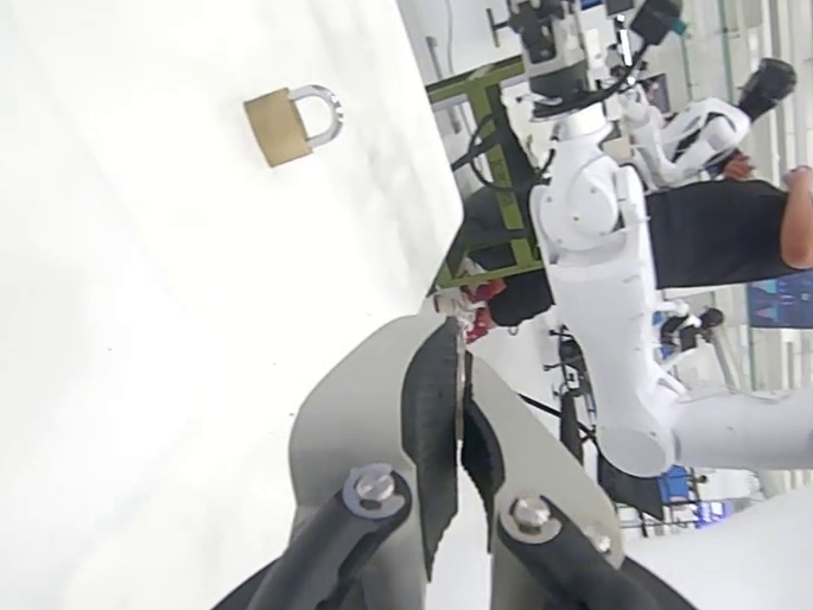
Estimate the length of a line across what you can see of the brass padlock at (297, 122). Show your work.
Physical size ≈ 4.0 cm
Edges: (286, 90), (308, 151)
Apparent size = sqrt((308 - 286)^2 + (151 - 90)^2) = 65 px
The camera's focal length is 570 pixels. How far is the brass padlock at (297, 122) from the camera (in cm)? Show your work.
Depth = focal length * physical size / apparent size = 570 * 4.0 / 65 = 35.1 cm
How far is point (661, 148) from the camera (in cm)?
244.1
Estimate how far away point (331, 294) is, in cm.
44.4
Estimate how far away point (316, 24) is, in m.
0.484
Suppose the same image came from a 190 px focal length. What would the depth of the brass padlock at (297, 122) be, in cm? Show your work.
Depth = focal length * physical size / apparent size = 190 * 4.0 / 65 = 11.7 cm
